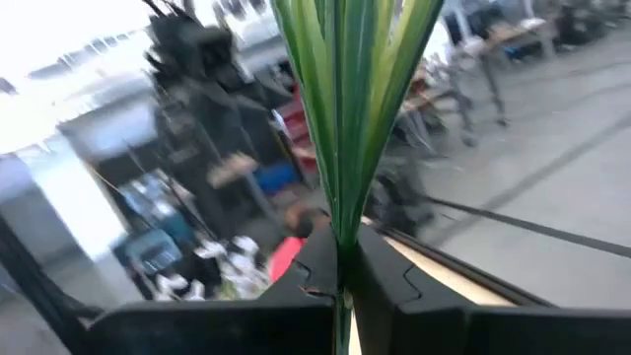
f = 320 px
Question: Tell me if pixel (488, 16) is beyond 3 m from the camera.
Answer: yes

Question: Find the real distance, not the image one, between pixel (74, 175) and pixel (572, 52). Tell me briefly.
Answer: 7.25 m or so.

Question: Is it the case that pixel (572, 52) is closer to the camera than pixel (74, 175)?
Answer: no

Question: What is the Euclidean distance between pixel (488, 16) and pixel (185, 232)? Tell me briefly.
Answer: ~4.66 m

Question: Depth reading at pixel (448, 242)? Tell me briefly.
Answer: 2.18 m from the camera.

